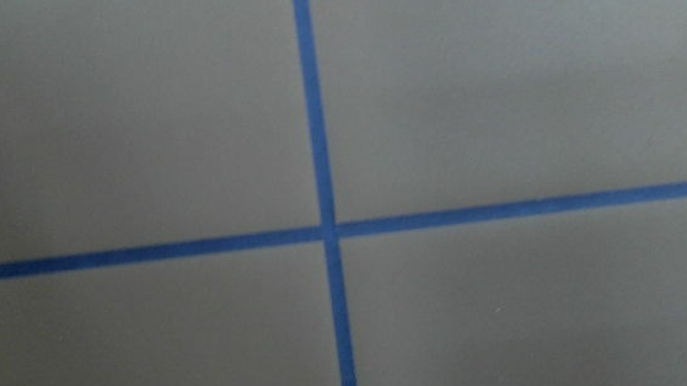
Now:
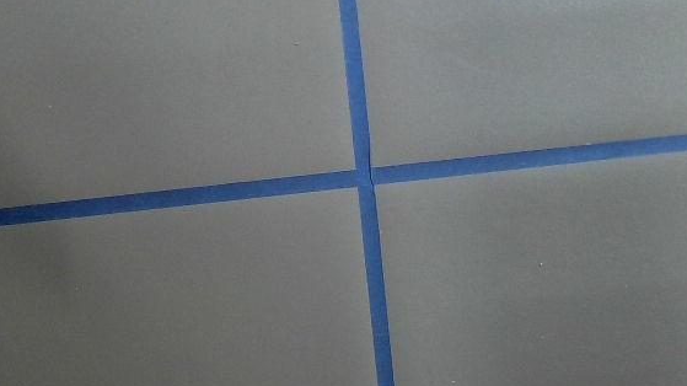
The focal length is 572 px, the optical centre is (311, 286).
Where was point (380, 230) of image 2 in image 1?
[345, 281]
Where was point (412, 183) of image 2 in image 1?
[374, 237]
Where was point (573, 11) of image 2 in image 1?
[522, 76]
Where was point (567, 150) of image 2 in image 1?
[518, 205]
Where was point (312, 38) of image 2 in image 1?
[279, 104]
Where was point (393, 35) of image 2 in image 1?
[355, 99]
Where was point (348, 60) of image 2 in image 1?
[313, 124]
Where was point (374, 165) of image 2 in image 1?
[338, 221]
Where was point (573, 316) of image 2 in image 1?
[526, 358]
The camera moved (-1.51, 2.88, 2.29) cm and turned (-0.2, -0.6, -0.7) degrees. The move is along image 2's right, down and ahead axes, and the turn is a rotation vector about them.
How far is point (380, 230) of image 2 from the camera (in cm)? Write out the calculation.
Same point in image 1: (345, 281)
Lens distortion: small
Without the rotation = (345, 281) rotated by (0.2, 0.6, 0.7) degrees = (351, 279)
Shift in y = 279 − 230 = 49 px
Pixels from centre = 279 − 286 = -7 px
Depth = (focal length × move down − pixels from centre × move ahead) ÷ shift = (572 × 2.88 − (-7) × 2.29) ÷ 49 = (1647.36 − (-16.03)) ÷ 49 = 1663.39 ÷ 49 = 33.9 cm
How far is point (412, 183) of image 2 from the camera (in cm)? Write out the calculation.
Same point in image 1: (374, 237)
Lens distortion: small
Without the rotation = (374, 237) rotated by (0.2, 0.6, 0.7) degrees = (381, 236)
Shift in y = 236 − 183 = 53 px
Pixels from centre = 236 − 286 = -50 px
Depth = (focal length × move down − pixels from centre × move ahead) ÷ shift = (572 × 2.88 − (-50) × 2.29) ÷ 53 = (1647.36 − (-114.5)) ÷ 53 = 1761.86 ÷ 53 = 33.2 cm
